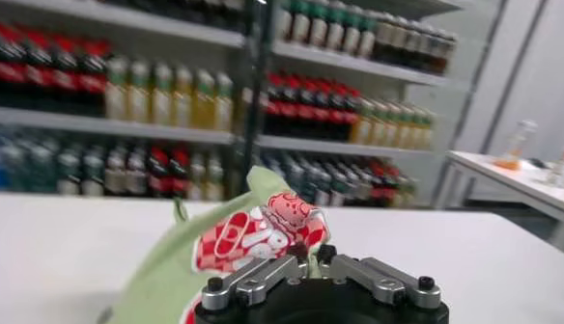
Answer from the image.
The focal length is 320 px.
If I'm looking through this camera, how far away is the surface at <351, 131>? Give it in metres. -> 1.42 metres
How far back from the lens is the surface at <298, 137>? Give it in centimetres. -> 133 centimetres
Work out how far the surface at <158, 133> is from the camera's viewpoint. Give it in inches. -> 45 inches
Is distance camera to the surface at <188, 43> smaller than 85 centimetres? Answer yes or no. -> no
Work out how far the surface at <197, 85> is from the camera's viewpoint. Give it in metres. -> 1.20 metres
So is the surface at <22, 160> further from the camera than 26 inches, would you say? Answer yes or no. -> yes
